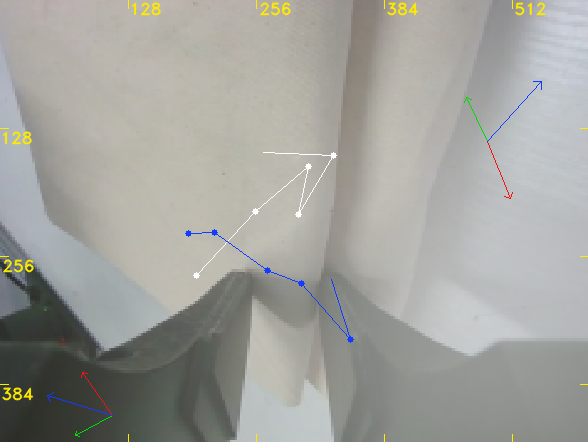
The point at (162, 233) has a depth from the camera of 18.3 cm.
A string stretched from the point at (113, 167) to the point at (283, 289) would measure 11.3 cm.
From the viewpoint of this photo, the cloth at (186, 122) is 14.5 cm away.
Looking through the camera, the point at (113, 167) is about 19.4 cm away.
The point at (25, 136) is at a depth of 44.6 cm.
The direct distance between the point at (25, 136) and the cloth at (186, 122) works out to 40.6 cm.
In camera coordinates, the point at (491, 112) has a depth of 12.8 cm.
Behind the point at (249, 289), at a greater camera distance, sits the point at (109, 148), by 6.2 cm.
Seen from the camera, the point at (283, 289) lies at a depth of 13.8 cm.
